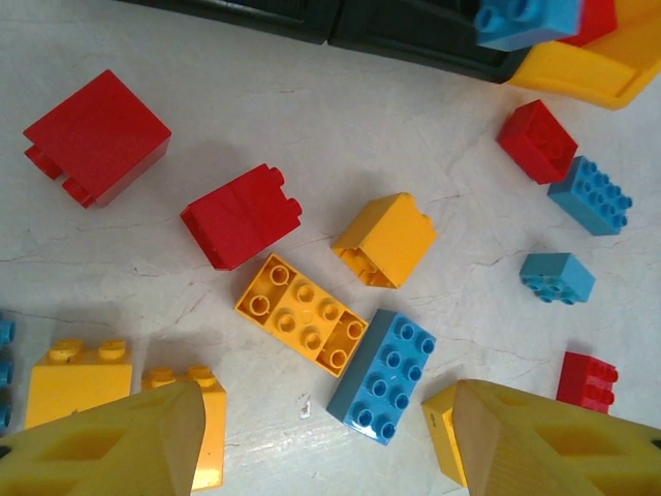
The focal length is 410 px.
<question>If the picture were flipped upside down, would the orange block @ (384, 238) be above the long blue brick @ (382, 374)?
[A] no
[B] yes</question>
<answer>[A]</answer>
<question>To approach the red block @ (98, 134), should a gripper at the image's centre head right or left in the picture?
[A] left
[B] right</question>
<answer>[A]</answer>
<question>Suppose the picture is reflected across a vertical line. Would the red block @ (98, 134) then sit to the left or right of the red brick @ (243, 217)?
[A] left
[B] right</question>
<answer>[B]</answer>
